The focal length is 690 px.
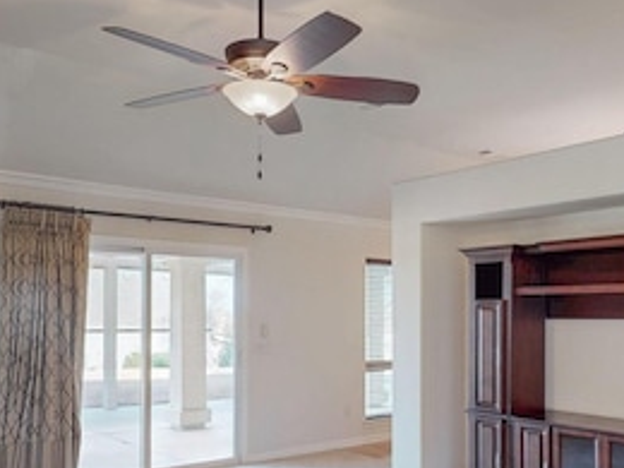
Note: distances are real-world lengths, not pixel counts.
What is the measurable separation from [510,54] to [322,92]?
5.34ft

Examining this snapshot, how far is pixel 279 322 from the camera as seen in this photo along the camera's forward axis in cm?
686

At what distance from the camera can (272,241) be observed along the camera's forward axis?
6.91 metres

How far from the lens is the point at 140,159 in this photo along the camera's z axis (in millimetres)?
5541

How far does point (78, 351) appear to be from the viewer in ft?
17.9

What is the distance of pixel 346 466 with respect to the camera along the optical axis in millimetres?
6259

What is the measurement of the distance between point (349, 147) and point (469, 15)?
2405 millimetres

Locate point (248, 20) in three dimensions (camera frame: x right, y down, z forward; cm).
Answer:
(-31, -104, 361)

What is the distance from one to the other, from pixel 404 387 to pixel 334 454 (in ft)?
5.82

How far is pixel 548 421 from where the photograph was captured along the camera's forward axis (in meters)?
4.44

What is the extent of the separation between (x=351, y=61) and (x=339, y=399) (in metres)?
4.20

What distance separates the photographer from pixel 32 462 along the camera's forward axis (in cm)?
513

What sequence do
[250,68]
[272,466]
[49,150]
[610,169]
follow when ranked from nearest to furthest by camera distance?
1. [250,68]
2. [610,169]
3. [49,150]
4. [272,466]

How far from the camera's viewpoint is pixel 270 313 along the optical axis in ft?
22.3

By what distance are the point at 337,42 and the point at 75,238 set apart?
3.74 meters

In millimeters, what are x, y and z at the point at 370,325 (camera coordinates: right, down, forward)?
(682, 1066, 7816)

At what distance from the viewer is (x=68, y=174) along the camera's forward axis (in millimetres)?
5631

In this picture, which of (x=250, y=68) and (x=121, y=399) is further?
(x=121, y=399)

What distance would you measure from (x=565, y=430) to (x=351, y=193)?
10.7 feet

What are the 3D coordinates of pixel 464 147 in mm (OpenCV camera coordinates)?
(1318, -715, 6004)

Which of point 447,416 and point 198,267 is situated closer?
point 447,416

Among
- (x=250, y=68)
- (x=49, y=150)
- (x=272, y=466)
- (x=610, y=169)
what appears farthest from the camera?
(x=272, y=466)

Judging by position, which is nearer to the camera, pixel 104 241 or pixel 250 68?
pixel 250 68
